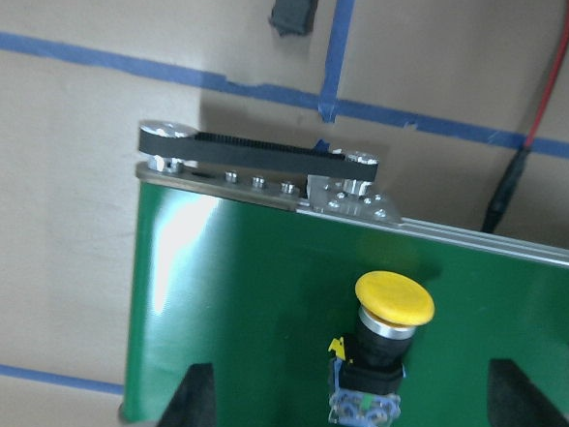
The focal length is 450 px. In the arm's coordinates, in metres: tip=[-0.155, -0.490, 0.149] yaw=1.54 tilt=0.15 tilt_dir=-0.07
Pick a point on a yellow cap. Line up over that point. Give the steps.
Yellow cap: pixel (388, 294)
Spot straight below the gripper: (337, 284)
Error right in the image ≈ 0.024 m
Error up in the image ≈ 0.000 m
Image right, in the arm's axes = (cos(yaw), sin(yaw)) = (cos(1.54), sin(1.54)) = (0.031, 1.000)
Image up, in the arm's axes = (-sin(yaw), cos(yaw)) = (-1.000, 0.031)
Move = error right × image right + error up × image up = 0.024 × (0.031, 1.000) + 0.000 × (-1.000, 0.031) = (0.001, 0.024) m
Target = tip + move = (-0.155, -0.490) + (0.001, 0.024) = (-0.154, -0.466) m
Distance to move = √(0.001² + 0.024²) = 0.024 m
Lined up to begin with (within 0.02 m)? 0.024 ≥ 0.02, so no
